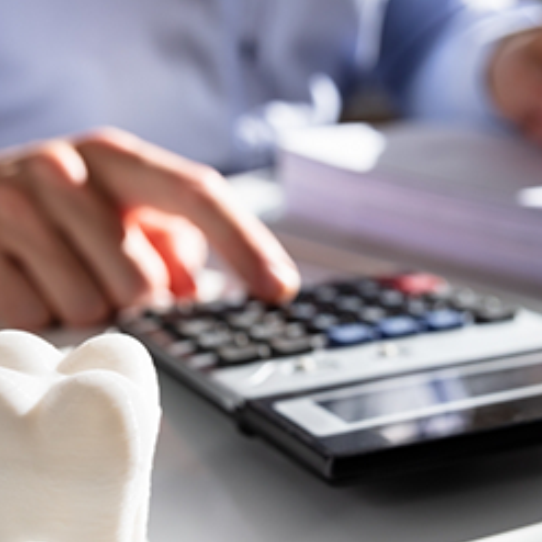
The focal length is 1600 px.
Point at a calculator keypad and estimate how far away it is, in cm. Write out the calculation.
Position in the image: (317, 321)
Endpoints: (128, 330), (514, 308)
Size in pixels = √((514 - 128)² + (330 - 308)²) = 387 px
True size ≈ 14.1 cm
Depth = focal length × true size / size in pixels = 1600 × 14.1 / 387 = 58.3 cm
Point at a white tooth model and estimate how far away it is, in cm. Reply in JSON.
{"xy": [51, 466], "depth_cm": 41.5}
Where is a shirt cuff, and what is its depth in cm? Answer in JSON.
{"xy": [470, 66], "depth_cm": 100.2}
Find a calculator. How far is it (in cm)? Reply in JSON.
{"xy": [404, 374], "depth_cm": 54.0}
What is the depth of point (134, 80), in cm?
90.0
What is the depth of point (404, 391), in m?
0.52
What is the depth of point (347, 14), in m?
1.02
